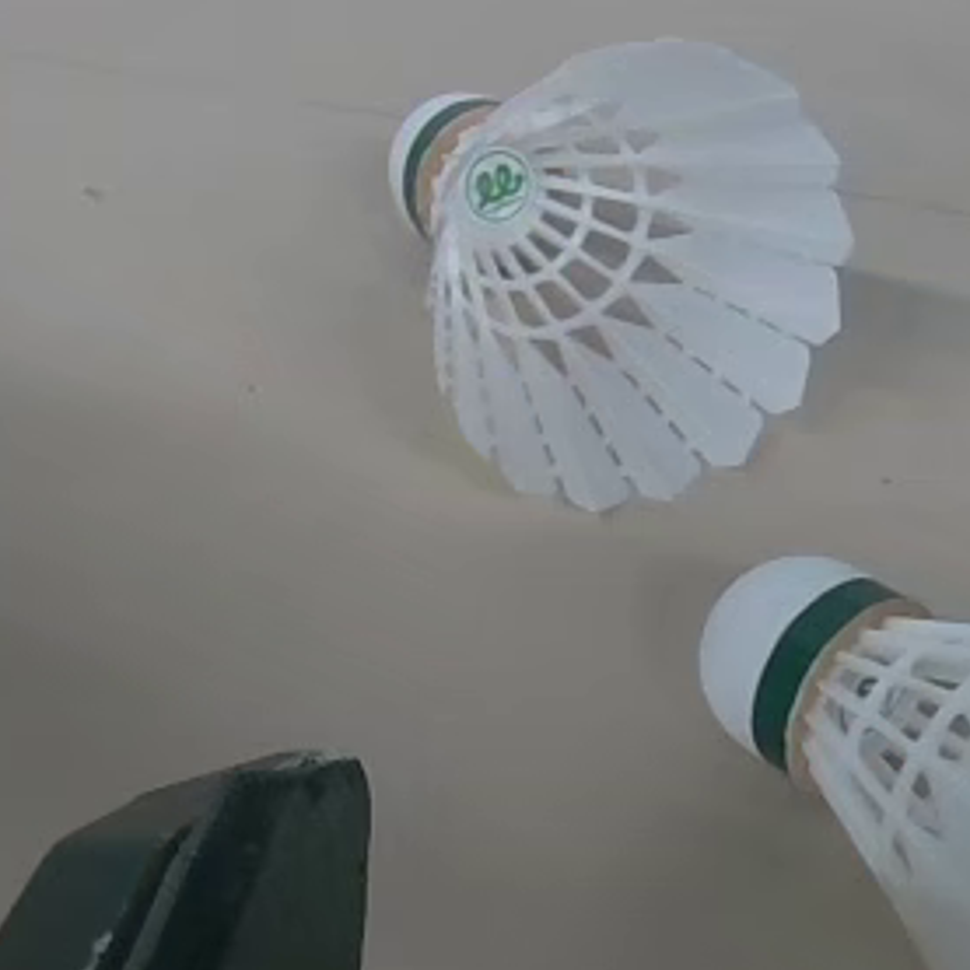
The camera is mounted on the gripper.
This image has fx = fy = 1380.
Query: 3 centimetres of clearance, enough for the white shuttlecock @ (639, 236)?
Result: No
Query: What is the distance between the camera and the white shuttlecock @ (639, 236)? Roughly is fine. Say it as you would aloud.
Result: Twenty centimetres
